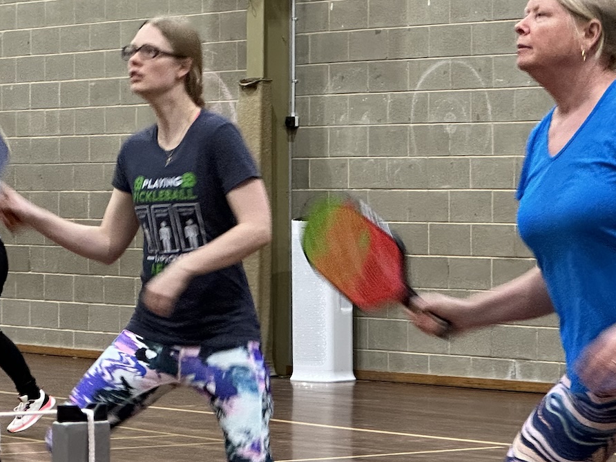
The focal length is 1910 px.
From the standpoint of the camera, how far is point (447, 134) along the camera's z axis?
43.2ft

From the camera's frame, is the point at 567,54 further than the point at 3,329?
No

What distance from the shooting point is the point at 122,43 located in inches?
599

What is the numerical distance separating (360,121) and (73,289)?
10.9 ft

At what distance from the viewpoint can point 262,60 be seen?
14.0 m

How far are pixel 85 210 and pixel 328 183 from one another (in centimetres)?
265

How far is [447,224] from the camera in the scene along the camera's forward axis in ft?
43.3

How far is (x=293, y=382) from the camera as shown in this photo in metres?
13.7

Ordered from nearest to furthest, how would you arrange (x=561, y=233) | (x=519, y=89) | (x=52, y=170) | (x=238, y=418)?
(x=561, y=233) < (x=238, y=418) < (x=519, y=89) < (x=52, y=170)

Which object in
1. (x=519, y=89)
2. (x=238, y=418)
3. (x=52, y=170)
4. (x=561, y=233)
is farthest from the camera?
(x=52, y=170)

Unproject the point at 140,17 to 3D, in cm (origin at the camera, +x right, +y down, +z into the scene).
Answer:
(-133, -169, 1511)

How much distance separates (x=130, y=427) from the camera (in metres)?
10.5

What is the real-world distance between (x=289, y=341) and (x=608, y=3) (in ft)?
34.0

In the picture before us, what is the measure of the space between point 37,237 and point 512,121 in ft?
17.1

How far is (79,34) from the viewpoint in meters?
15.7

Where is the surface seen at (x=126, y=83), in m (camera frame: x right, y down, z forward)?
(-1.43, -1.17, 15.09)

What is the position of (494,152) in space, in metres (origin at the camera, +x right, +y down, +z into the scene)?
(1.25, -0.52, 12.84)

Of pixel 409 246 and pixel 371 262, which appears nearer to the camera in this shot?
pixel 371 262

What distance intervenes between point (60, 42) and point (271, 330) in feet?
11.2

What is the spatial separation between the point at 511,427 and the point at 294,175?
3.97m

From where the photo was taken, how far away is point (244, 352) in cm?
508

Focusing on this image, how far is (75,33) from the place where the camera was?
15683mm
